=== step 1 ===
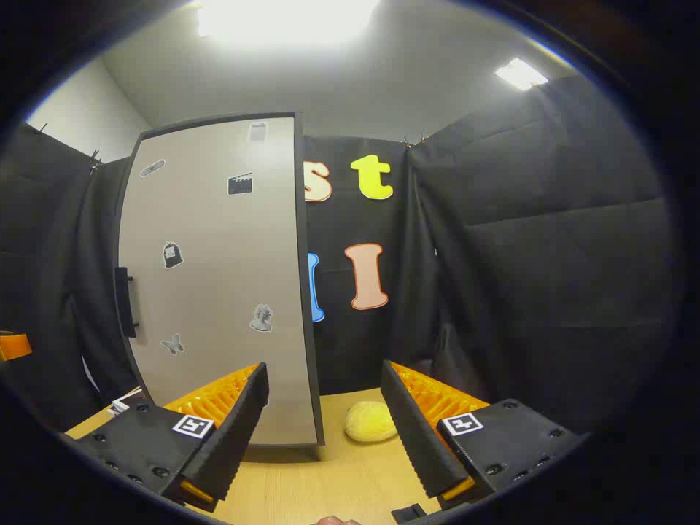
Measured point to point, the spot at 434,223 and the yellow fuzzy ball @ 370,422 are 91 cm apart.
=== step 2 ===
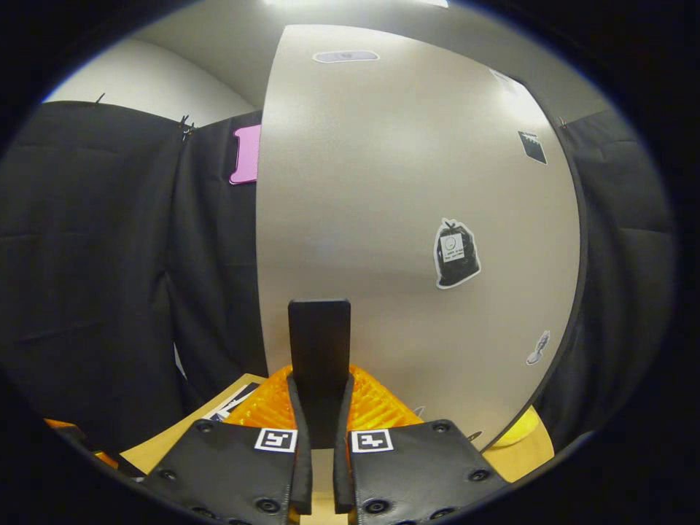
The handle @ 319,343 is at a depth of 11 cm.
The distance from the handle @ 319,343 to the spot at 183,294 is 81 cm.
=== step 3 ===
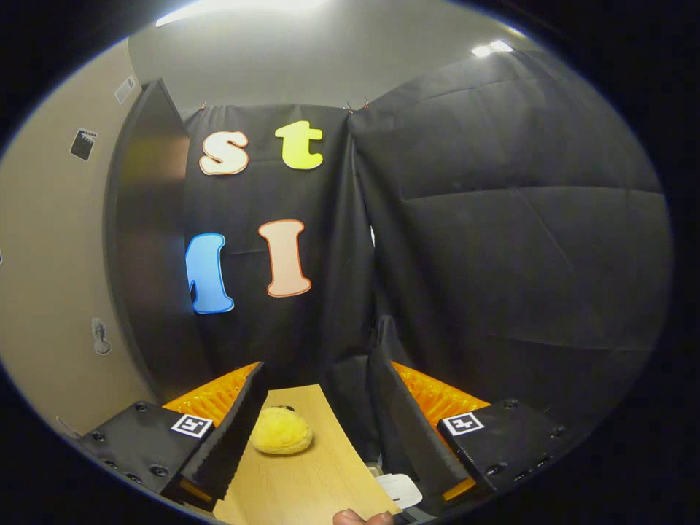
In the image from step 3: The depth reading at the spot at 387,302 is 82 cm.
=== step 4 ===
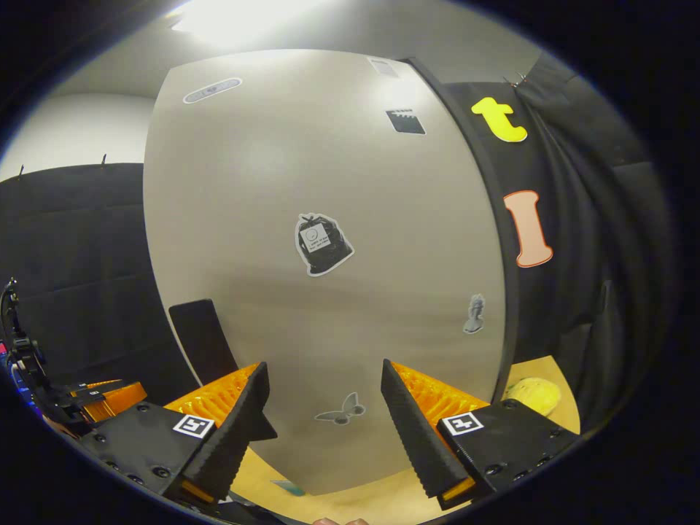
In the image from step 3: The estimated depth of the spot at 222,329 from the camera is 71 cm.
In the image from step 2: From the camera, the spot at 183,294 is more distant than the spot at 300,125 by 54 cm.
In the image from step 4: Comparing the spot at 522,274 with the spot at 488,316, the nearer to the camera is the spot at 488,316.
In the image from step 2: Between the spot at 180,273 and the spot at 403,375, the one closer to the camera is the spot at 403,375.
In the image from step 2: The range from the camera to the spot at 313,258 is 16 cm.
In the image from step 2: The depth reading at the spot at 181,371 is 73 cm.
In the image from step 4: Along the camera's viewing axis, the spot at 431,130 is 24 cm out.
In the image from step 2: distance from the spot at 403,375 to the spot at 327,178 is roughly 17 cm
